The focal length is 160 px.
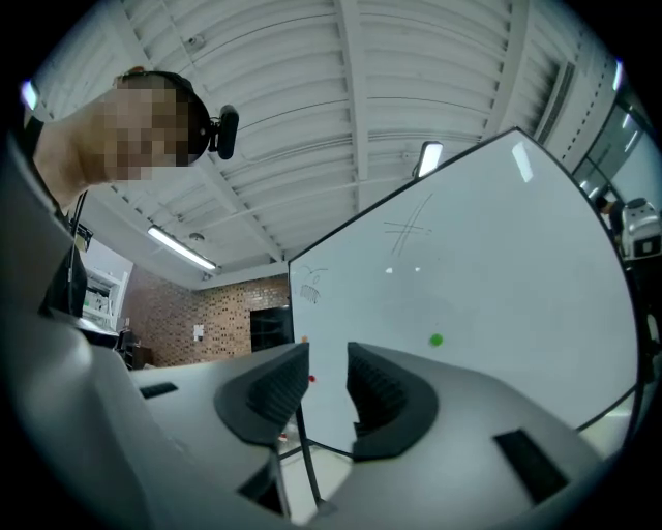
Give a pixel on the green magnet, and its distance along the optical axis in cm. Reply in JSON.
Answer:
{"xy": [434, 341], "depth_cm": 32.8}

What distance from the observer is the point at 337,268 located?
604 mm

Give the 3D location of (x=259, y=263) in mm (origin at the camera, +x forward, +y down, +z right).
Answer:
(2939, 7, -1415)

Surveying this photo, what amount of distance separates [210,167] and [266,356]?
1.906 meters

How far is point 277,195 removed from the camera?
177.5 centimetres

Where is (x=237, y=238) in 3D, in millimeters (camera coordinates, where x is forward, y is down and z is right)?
(2338, -403, -1533)

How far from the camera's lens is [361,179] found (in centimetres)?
152.7

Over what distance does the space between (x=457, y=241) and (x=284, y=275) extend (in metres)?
2.623

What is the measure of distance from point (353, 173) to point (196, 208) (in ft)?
6.753

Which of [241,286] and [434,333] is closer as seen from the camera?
[434,333]

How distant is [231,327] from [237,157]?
2656mm

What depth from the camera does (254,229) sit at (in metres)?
2.042

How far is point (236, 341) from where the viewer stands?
7.594 ft

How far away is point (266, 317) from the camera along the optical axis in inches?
63.63

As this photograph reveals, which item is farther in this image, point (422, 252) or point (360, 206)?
point (360, 206)

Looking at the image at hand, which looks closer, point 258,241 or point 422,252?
point 422,252

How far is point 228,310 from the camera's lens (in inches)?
101.84

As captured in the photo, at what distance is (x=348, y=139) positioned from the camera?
1.292m
